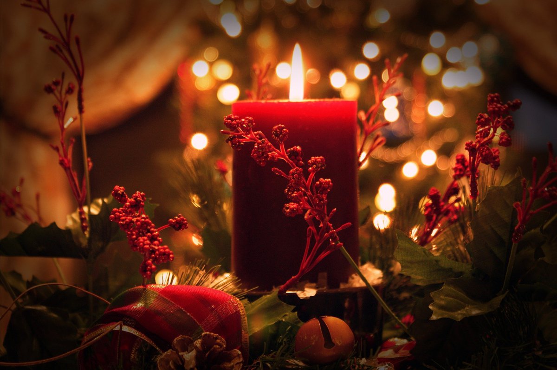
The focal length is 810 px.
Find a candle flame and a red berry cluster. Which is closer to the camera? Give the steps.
Candle flame: at (297, 75), depth: about 52.7 cm
Red berry cluster: at (486, 140), depth: about 44.3 cm
Comparison: 44.3 < 52.7
Closer: red berry cluster
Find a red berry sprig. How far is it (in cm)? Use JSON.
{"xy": [295, 188], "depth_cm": 44.2}
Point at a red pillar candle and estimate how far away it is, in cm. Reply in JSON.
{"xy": [267, 196], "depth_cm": 49.4}
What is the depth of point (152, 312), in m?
0.43
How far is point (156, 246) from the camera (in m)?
0.43
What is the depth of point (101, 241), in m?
0.50
